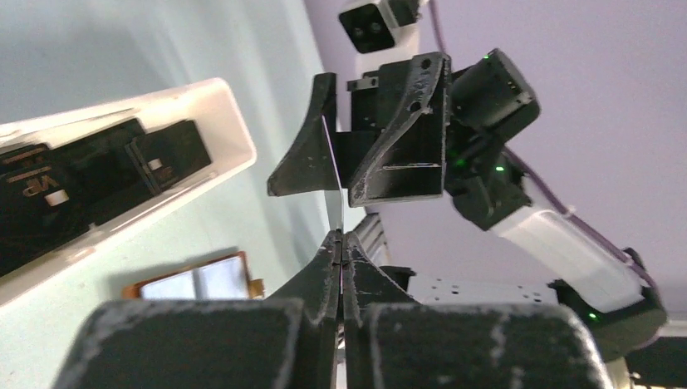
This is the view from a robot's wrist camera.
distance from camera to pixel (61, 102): 29.7 centimetres
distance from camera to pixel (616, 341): 39.3 centimetres
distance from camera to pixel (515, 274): 77.7 centimetres
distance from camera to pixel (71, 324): 27.6 centimetres
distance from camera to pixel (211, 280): 39.2 centimetres
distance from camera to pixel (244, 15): 53.7 centimetres
